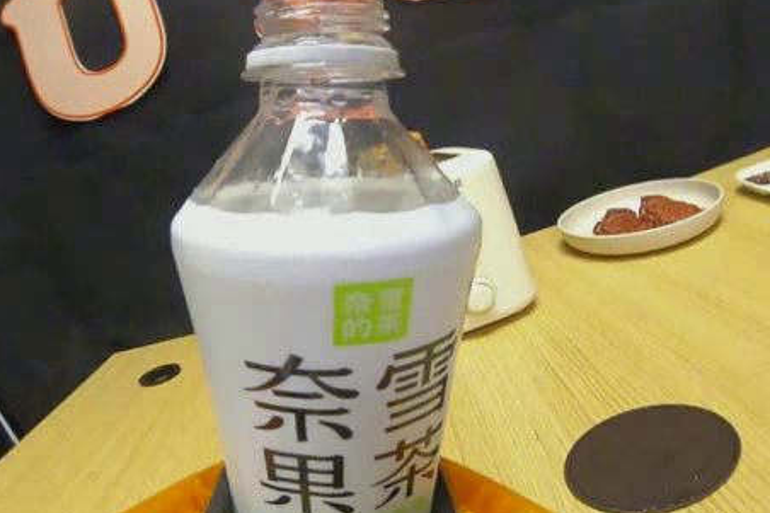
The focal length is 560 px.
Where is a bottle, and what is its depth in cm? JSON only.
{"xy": [331, 365], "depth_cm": 8.7}
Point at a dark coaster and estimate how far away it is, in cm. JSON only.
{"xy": [655, 457], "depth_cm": 21.7}
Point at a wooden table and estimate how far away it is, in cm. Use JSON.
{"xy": [762, 312], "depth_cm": 30.3}
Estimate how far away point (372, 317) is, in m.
0.09
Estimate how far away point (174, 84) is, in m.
0.69
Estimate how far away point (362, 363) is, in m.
0.09
